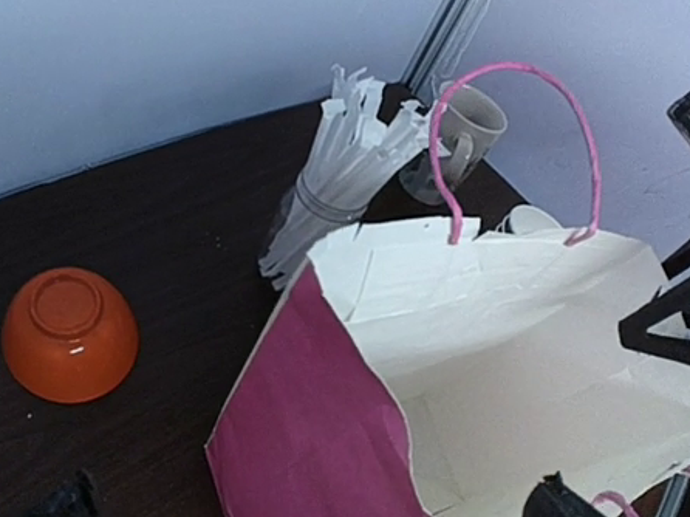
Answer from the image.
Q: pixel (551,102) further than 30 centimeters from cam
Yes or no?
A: yes
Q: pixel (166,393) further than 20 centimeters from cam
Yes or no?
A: yes
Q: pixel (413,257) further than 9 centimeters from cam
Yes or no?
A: yes
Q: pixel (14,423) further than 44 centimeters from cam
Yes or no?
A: no
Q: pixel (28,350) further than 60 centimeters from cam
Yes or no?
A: no
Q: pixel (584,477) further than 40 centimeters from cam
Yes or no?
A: no
